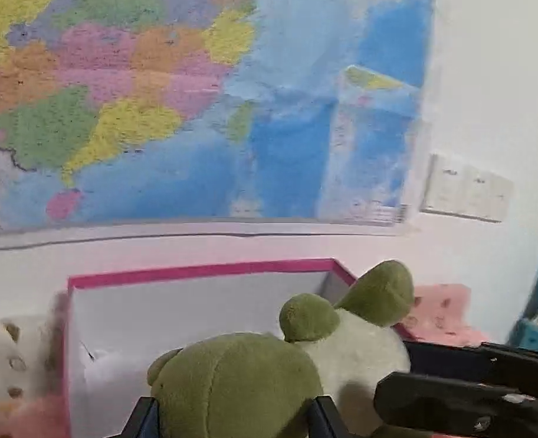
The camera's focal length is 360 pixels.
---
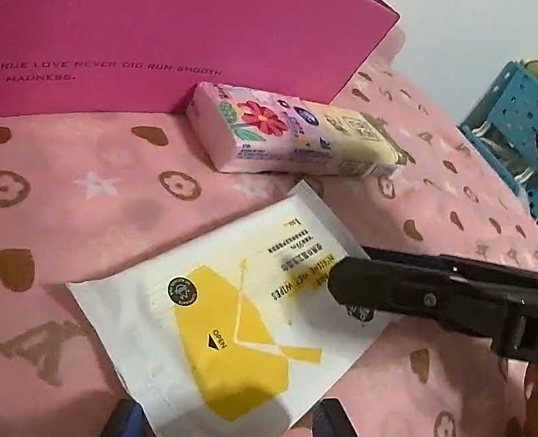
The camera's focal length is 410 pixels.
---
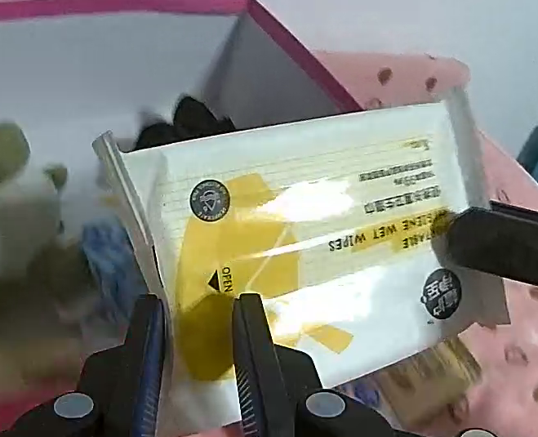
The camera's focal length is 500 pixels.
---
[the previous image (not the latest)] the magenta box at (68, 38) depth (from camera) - 16 cm
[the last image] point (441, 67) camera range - 54 cm
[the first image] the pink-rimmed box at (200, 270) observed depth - 36 cm
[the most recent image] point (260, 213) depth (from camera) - 13 cm
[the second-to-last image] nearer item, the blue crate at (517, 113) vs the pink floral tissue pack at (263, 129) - the pink floral tissue pack
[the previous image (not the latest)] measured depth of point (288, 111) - 24 cm
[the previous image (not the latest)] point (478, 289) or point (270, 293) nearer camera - point (478, 289)
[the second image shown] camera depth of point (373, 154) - 27 cm
